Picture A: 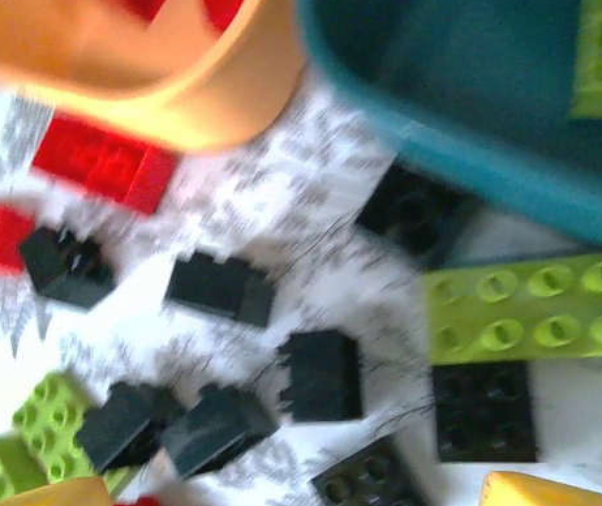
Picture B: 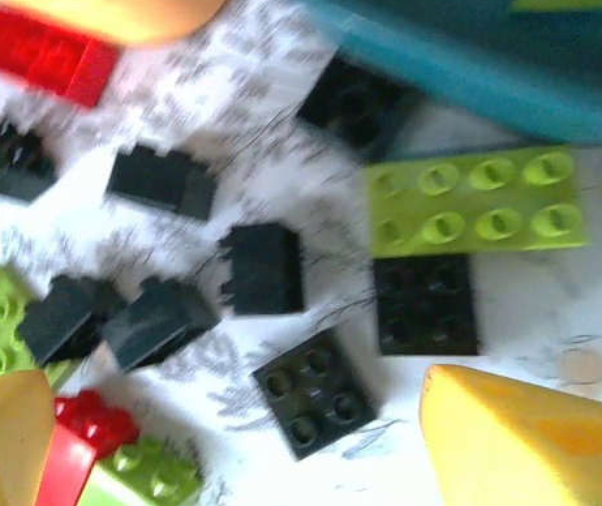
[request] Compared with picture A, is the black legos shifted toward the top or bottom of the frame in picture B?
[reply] top
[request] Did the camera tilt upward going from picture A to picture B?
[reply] no
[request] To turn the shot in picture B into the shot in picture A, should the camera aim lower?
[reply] no
